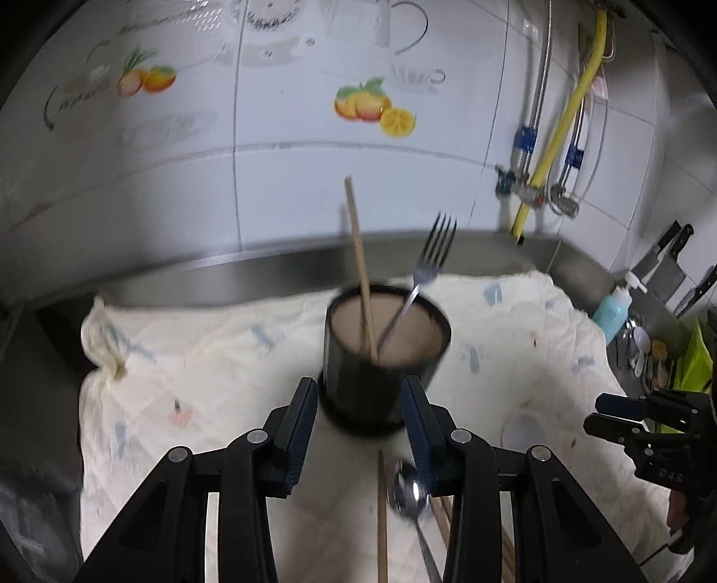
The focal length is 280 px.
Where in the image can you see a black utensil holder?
(386, 354)

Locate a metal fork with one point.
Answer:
(433, 255)

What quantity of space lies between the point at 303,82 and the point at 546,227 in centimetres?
55.6

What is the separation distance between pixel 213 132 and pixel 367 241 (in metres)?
0.214

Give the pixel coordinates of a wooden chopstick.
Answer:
(359, 259)

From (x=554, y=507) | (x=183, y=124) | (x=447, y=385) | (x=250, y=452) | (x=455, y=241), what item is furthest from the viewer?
(x=455, y=241)

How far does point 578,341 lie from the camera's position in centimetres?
37.8

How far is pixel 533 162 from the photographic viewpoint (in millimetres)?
357

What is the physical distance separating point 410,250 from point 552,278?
0.444 m

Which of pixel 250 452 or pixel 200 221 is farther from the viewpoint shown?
pixel 200 221

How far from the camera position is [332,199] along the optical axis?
0.297 m

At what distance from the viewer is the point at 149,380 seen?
0.251 metres

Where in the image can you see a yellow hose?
(565, 116)

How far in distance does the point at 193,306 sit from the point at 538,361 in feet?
1.557

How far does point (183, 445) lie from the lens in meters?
0.209

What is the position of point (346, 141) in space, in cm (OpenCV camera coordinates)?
(-1.3, -18.2, 25.7)

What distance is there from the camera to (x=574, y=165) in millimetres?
329

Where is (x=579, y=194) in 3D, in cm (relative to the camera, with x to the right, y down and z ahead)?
(48.2, -25.5, 41.7)

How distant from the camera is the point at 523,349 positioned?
36.5 cm

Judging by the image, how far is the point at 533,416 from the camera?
0.911 feet

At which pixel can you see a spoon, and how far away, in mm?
(408, 493), 194 mm

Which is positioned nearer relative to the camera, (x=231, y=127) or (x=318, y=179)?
(x=231, y=127)

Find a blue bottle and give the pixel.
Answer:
[614, 309]
